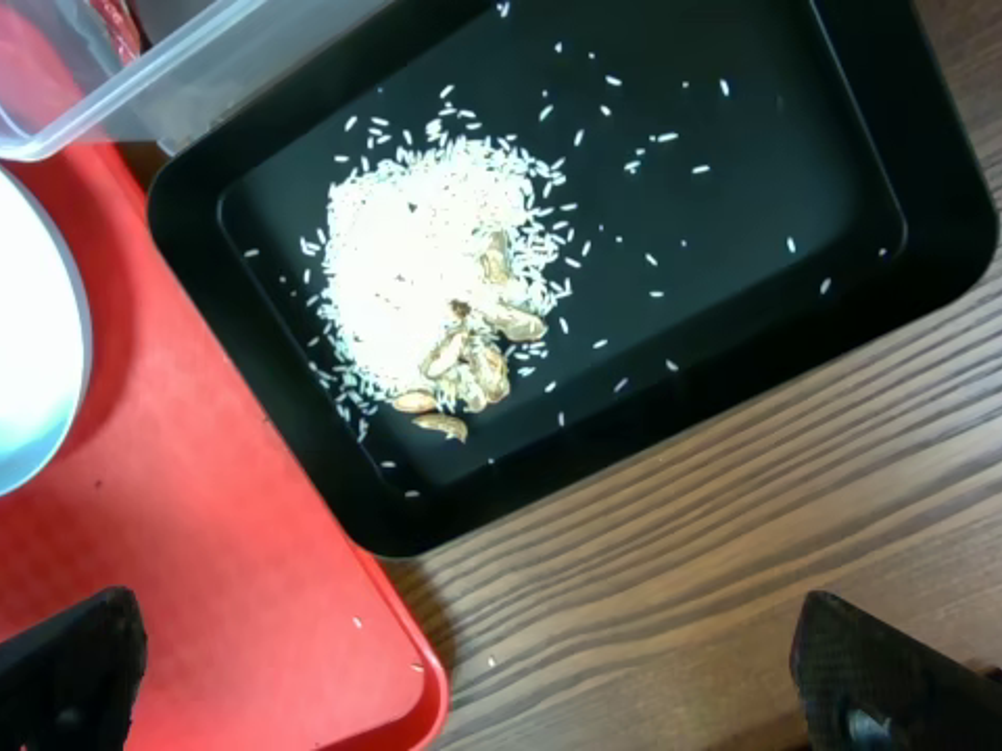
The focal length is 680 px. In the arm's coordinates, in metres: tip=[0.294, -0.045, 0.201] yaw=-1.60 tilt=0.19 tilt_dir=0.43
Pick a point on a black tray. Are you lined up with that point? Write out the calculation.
Black tray: at (833, 147)
Where the gripper would land: (510, 336)
Offset right in the picture ~ 0.124 m
Offset up in the picture ~ 0.077 m
Picture right, in the arm's axes = (cos(yaw), sin(yaw)) = (cos(-1.60), sin(-1.60)) = (-0.029, -1.000)
Picture up, in the arm's axes = (-sin(yaw), cos(yaw)) = (1.000, -0.029)
Move = offset right * picture right + offset up * picture up = 0.124 * (-0.029, -1.000) + 0.077 * (1.000, -0.029) = (0.073, -0.126) m
Target = tip + move = (0.294, -0.045) + (0.073, -0.126) = (0.367, -0.171) m
Distance to move = sqrt(0.073**2 + (-0.126)**2) = 0.146 m
Lined up (within 0.02 m)? 0.146 >= 0.02, so no
